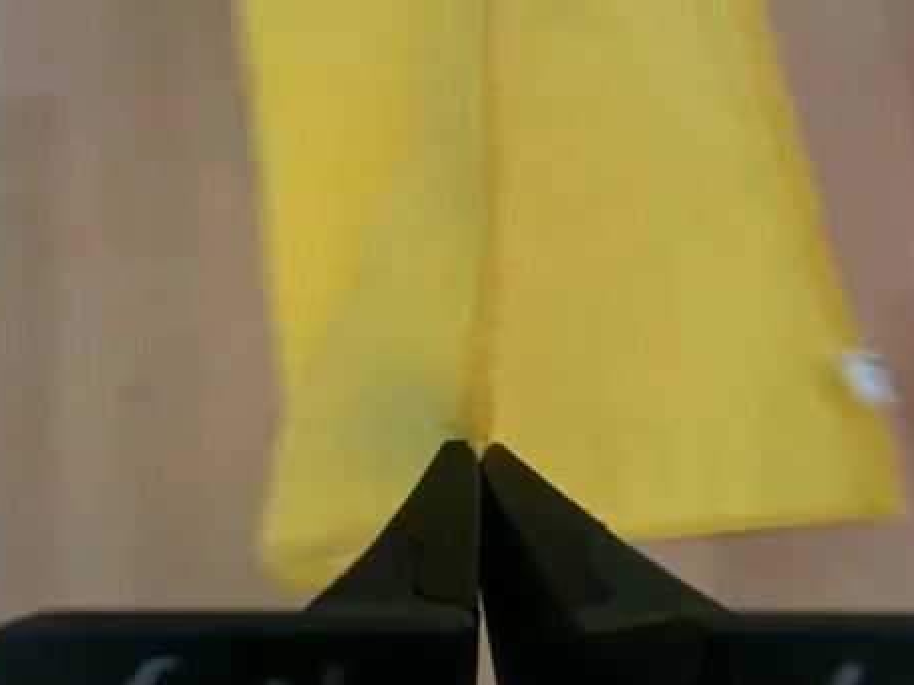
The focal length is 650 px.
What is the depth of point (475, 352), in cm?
25.0
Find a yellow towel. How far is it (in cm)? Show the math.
Position in the image: (555, 284)
Edge pixels: (273, 294), (833, 271)
Span in pixels = sqrt((833 - 273)^2 + (294 - 271)^2) = 560 px
Actual span: about 23.0 cm
Depth = focal length * actual span / span in pixels = 650 * 23.0 / 560 = 26.7 cm
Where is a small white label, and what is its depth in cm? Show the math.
Position in the image: (862, 368)
Edge pixels: (856, 351), (876, 405)
Span in pixels = sqrt((876 - 856)^2 + (405 - 351)^2) = 58 px
Actual span: about 2.3 cm
Depth = focal length * actual span / span in pixels = 650 * 2.3 / 58 = 25.8 cm
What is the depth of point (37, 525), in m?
0.225
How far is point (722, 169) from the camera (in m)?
0.276
